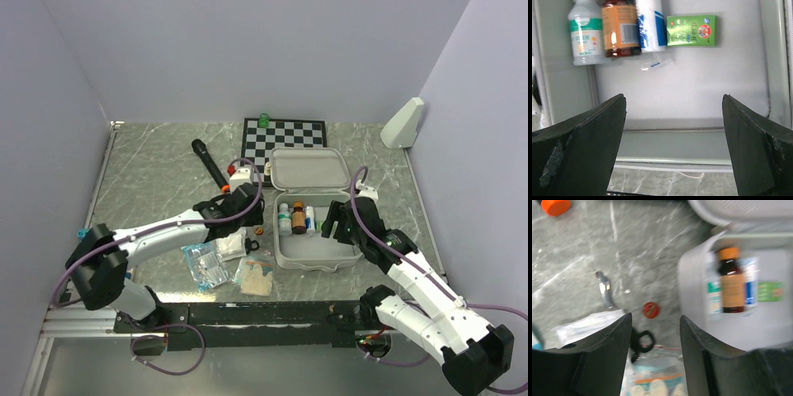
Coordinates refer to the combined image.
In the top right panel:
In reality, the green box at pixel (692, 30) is 3.4 cm wide.
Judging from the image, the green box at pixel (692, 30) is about 5.7 cm long.
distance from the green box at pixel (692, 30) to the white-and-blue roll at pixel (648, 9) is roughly 5.5 cm
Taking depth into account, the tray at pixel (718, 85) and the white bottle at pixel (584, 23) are 17.7 cm apart.
